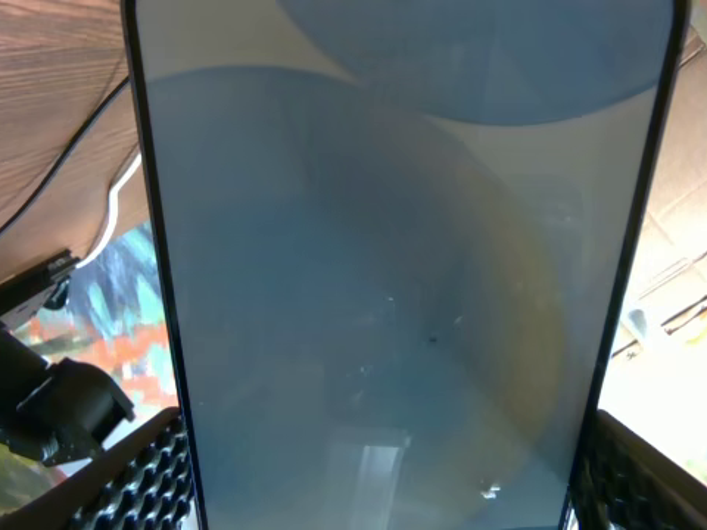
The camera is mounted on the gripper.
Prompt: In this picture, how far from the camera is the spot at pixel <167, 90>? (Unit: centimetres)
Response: 7.0

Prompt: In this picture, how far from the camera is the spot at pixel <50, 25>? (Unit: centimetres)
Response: 25.3

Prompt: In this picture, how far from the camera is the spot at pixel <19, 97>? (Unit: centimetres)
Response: 27.9

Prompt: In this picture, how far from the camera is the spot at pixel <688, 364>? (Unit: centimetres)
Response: 91.9

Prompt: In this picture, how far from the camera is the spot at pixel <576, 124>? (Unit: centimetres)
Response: 6.7

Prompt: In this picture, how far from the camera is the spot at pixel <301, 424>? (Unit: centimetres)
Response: 8.8

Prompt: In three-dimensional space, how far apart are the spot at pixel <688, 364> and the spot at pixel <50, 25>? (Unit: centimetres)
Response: 110.7

